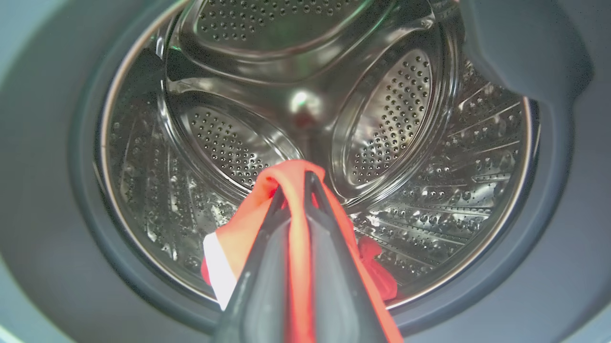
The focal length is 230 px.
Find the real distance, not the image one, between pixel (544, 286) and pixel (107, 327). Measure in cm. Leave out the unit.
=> 29.1
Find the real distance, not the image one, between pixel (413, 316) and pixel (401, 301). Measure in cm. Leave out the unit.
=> 2.3
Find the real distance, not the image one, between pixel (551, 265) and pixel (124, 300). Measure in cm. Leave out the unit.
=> 29.8
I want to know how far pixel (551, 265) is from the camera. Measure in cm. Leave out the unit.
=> 15.1
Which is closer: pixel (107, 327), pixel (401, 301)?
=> pixel (107, 327)
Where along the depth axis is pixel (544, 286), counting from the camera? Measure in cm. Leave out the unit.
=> 15.2
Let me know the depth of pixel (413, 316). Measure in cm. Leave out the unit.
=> 23.1
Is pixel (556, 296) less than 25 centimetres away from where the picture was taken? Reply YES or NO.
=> YES
